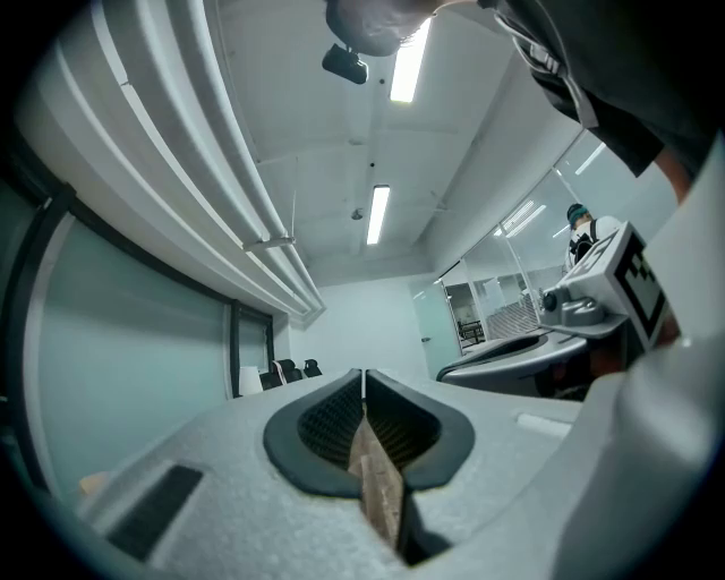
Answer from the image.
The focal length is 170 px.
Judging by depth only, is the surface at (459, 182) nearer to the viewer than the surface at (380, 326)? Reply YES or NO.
YES
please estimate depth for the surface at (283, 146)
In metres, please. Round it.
About 1.5 m from the camera.
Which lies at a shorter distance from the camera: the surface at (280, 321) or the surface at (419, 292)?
Going with the surface at (280, 321).
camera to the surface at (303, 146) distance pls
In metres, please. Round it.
It's about 1.6 m away.
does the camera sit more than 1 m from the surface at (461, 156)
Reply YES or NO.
YES
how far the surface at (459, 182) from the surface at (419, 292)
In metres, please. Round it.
Best guess: 2.5 m.
